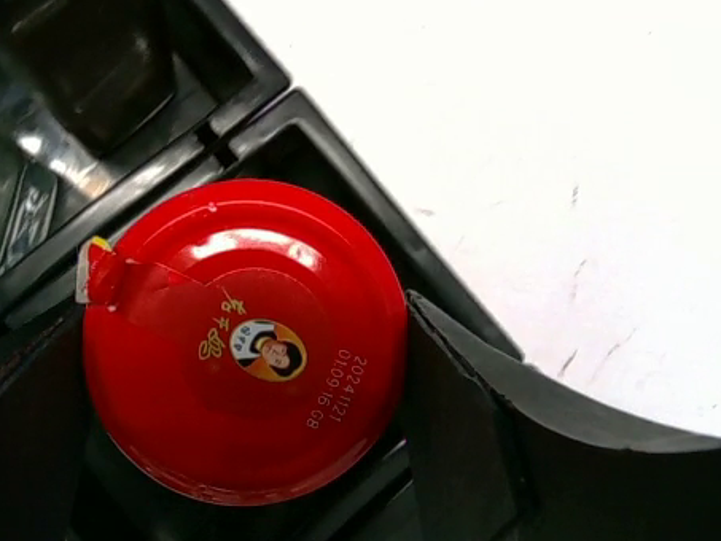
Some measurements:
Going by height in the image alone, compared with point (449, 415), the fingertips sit higher.
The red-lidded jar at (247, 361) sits 3.2 centimeters from the gripper's fingertips.
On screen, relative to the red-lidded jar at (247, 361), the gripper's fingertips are higher.
